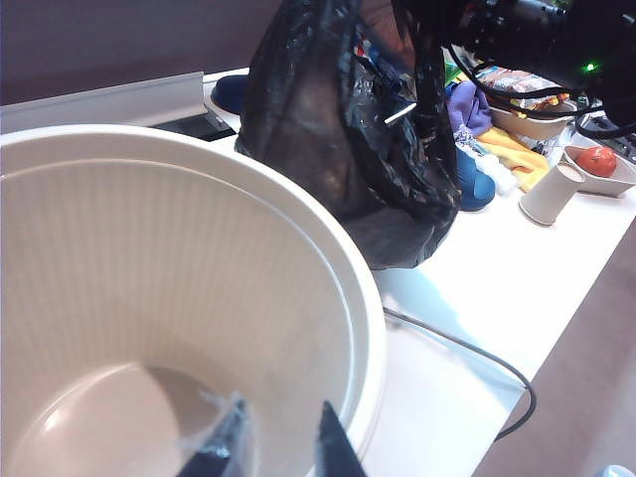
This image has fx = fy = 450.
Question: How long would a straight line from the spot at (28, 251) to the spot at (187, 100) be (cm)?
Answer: Around 52.5 cm.

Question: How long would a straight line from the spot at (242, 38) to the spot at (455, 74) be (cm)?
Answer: Around 44.1 cm.

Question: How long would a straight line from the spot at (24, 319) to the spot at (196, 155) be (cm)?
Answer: Around 16.8 cm.

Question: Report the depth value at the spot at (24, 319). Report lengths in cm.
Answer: Around 31.3 cm.

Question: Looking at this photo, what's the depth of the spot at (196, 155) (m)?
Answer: Around 0.291 m.

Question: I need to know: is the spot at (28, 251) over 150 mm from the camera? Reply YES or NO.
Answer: YES.

